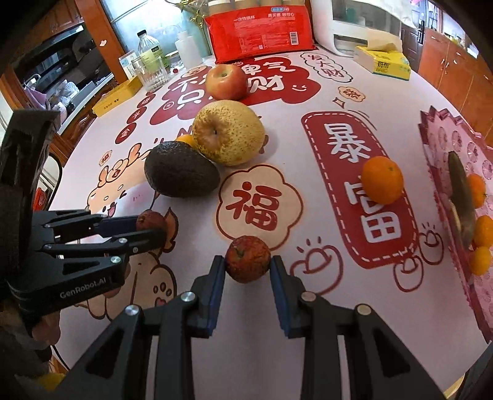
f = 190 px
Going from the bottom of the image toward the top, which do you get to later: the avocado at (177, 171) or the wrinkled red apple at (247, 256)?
The avocado
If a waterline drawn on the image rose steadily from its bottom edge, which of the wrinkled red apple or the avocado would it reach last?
The avocado
